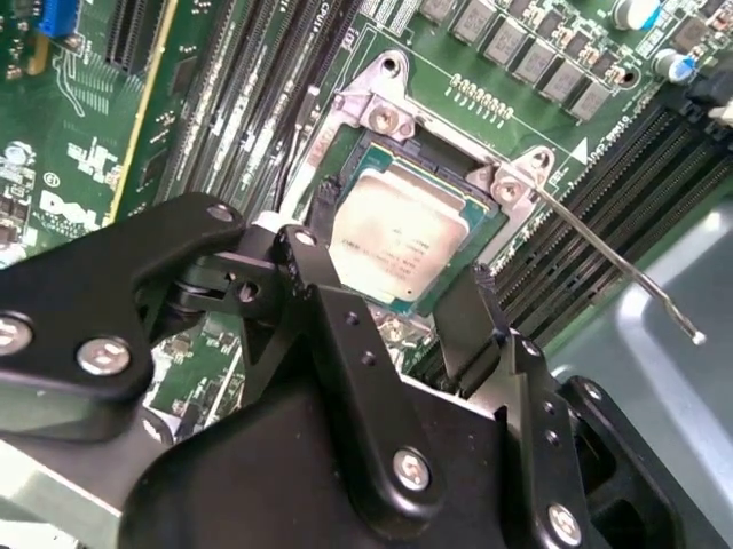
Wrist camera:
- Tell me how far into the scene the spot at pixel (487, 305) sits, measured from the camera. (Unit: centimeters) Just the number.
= 13.2
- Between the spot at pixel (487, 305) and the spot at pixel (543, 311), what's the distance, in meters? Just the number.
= 0.057
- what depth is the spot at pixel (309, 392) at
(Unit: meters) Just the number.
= 0.075
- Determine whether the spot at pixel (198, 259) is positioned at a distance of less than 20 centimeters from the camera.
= Yes
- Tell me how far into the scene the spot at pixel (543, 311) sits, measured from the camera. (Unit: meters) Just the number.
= 0.177
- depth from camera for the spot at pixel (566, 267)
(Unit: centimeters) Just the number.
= 16.7
